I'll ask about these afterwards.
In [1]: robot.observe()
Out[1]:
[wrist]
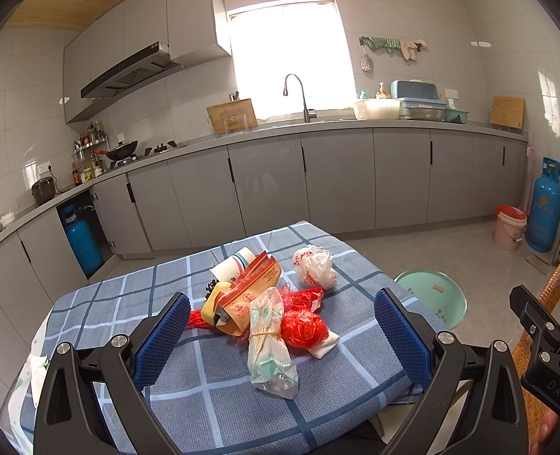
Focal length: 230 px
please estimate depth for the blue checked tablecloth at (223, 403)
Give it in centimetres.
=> 23.4
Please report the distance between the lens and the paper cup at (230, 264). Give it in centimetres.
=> 43.1
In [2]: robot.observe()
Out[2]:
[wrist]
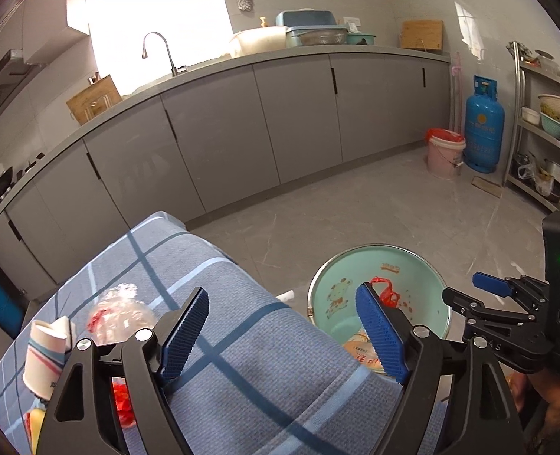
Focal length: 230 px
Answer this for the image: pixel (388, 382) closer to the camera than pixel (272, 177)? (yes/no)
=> Yes.
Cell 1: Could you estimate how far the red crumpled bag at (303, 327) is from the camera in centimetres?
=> 29.1
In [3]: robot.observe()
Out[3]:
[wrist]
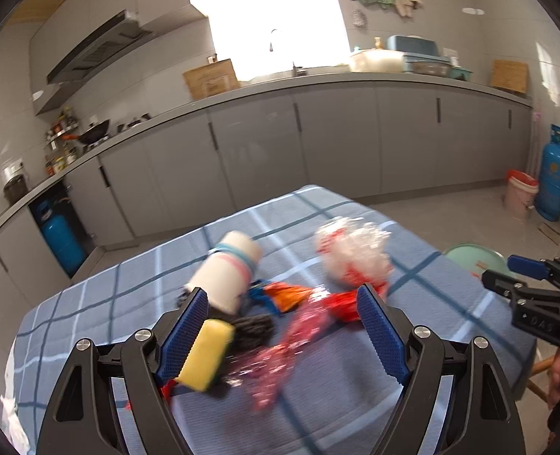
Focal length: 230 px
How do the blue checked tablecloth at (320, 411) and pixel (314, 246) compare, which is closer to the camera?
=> blue checked tablecloth at (320, 411)
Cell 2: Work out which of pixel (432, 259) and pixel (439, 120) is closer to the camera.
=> pixel (432, 259)
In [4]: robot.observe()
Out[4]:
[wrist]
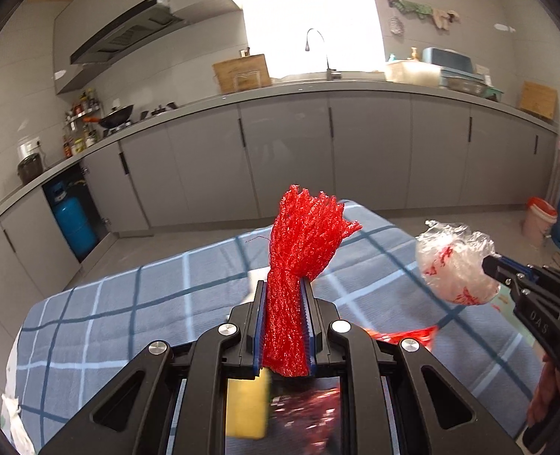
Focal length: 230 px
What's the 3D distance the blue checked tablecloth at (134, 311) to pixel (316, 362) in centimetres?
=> 35.6
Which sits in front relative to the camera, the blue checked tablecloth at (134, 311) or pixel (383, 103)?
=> blue checked tablecloth at (134, 311)
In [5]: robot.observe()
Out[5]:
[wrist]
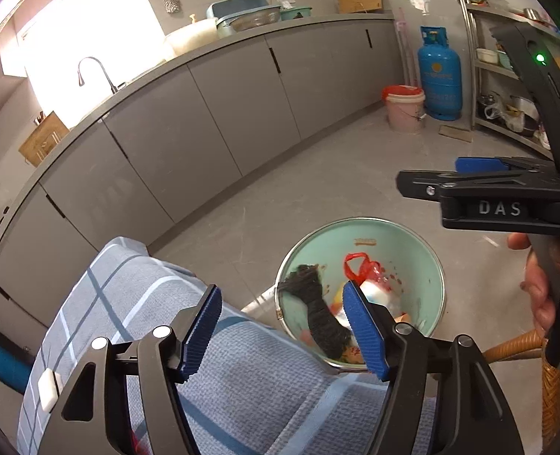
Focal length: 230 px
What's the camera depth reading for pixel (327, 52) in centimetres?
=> 102.0
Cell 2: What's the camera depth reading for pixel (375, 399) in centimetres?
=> 11.9
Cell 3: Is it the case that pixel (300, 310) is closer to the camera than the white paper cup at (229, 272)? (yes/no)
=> Yes.
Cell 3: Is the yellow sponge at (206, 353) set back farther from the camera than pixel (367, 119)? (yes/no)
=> No.
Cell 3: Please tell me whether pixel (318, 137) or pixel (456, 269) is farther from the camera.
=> pixel (318, 137)
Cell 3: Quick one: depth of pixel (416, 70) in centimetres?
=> 92.2
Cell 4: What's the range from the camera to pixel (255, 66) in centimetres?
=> 119.7
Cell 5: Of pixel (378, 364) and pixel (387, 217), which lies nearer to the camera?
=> pixel (378, 364)
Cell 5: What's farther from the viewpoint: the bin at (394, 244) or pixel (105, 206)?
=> pixel (105, 206)
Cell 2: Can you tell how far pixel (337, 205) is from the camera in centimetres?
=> 112.7
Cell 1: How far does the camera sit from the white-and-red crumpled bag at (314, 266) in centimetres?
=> 41.2
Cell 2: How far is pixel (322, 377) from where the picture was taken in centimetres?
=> 14.4
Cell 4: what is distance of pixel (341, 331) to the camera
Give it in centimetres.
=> 7.1
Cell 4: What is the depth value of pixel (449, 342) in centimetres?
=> 19.2
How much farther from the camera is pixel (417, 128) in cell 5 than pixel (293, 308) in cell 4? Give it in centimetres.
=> 99.4
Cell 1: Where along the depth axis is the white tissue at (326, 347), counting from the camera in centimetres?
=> 29.8
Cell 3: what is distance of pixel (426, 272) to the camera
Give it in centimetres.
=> 25.2
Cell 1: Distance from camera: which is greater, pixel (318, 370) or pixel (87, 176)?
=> pixel (87, 176)
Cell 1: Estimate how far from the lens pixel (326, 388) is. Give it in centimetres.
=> 24.1
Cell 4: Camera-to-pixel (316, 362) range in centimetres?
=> 6.2
